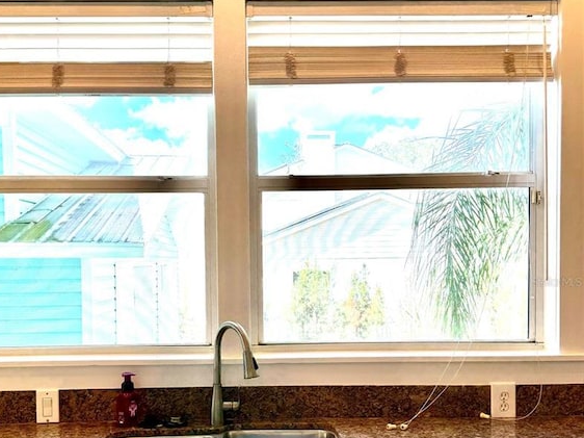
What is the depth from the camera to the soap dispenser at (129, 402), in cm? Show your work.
Edge pixels: (128, 372), (128, 427)
Real size across the view ≈ 18.7 cm
Apparent size = 427 - 372 = 55 px
Focal length ≈ 590 px
Distance from the camera = focal length · real size / apparent size = 590 · 18.7 / 55 = 200.6 cm
